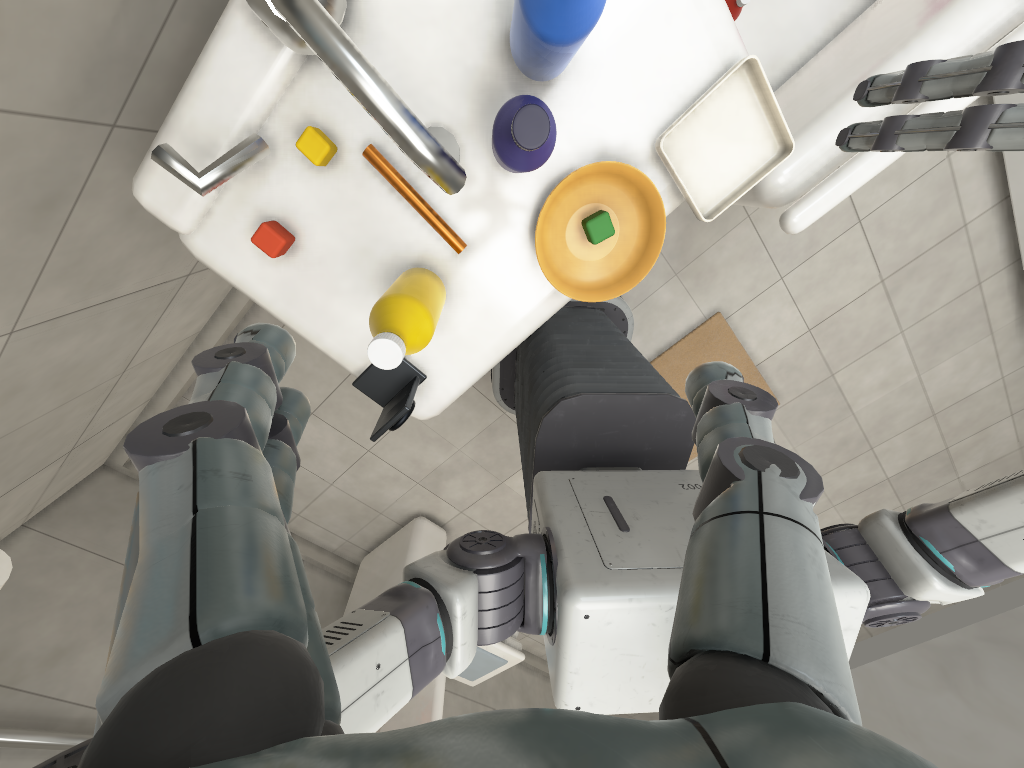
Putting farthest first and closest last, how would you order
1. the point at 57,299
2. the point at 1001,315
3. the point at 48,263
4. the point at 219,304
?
the point at 1001,315
the point at 219,304
the point at 57,299
the point at 48,263

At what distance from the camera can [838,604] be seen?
15.65 inches

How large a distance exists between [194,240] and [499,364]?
2.848 feet

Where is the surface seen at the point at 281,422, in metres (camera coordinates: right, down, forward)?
(-0.068, 0.011, 0.108)

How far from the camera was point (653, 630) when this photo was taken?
391mm

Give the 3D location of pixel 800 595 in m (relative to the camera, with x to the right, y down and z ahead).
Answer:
(0.041, 0.030, 0.053)

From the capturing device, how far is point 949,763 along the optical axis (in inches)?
101.93

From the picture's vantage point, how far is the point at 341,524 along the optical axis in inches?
77.52

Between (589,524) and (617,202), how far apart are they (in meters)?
0.431

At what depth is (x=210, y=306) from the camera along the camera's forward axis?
122.6 cm

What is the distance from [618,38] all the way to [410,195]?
0.976 feet

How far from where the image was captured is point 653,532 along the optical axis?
1.557ft

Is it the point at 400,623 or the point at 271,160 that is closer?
the point at 400,623

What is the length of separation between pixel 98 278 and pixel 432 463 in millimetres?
1323

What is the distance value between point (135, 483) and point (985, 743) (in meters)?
5.436

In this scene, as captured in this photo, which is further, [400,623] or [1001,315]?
[1001,315]

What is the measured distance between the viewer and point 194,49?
0.477m

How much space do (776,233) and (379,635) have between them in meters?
1.681

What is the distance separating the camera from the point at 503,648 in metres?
1.842

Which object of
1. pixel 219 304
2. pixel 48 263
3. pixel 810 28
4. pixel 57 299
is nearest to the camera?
pixel 48 263

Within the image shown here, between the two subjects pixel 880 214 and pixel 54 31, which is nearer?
pixel 54 31

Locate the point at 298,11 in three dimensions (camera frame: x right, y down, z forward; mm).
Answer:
(-167, -292, 288)

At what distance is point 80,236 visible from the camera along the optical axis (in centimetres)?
55.3
